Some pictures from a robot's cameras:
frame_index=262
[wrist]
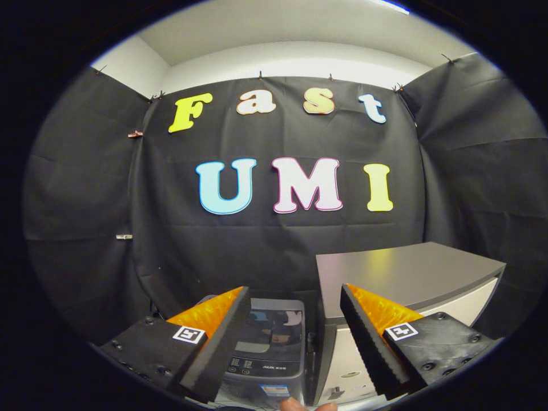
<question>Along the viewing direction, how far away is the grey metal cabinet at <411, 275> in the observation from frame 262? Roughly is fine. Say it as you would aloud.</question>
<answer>twenty-five centimetres</answer>
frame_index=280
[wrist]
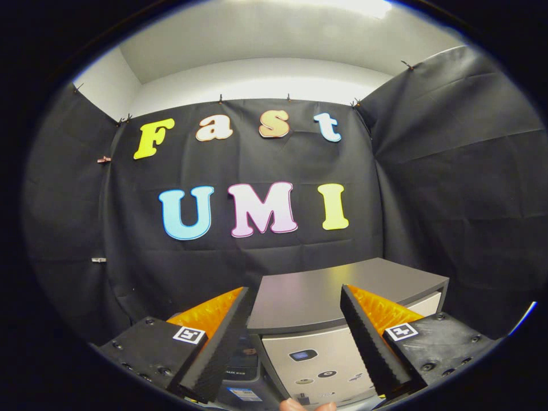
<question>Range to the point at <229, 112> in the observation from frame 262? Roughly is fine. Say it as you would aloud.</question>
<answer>one hundred centimetres</answer>
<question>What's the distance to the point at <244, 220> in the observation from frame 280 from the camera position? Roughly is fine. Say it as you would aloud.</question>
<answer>ninety-eight centimetres</answer>
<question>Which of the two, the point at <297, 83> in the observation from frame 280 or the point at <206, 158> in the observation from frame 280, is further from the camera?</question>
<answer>the point at <297, 83> in the observation from frame 280</answer>
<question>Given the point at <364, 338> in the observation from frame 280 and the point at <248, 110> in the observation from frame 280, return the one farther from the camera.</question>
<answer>the point at <248, 110> in the observation from frame 280</answer>
